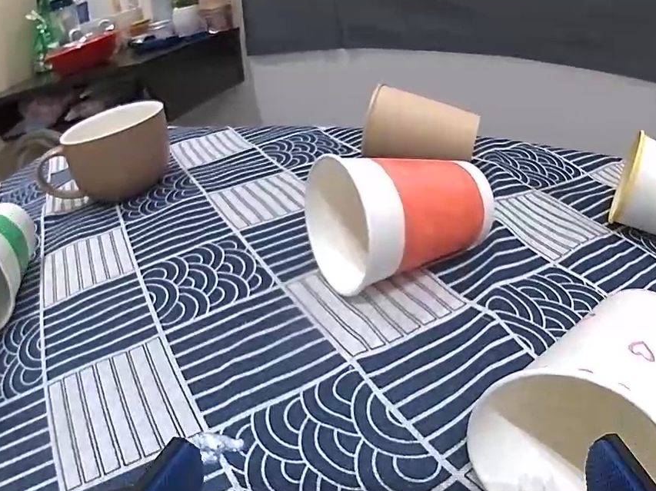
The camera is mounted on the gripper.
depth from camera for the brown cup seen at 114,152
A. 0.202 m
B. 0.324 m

B. 0.324 m

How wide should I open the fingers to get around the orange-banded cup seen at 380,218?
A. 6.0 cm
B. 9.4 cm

A. 6.0 cm

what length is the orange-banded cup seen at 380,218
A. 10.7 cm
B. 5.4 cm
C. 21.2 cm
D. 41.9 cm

A. 10.7 cm

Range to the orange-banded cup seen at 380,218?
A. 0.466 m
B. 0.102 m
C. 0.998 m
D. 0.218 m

D. 0.218 m

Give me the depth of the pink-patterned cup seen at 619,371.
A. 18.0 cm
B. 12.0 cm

B. 12.0 cm

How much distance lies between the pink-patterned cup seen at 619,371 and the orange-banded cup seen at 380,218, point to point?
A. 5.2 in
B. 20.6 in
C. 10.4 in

A. 5.2 in

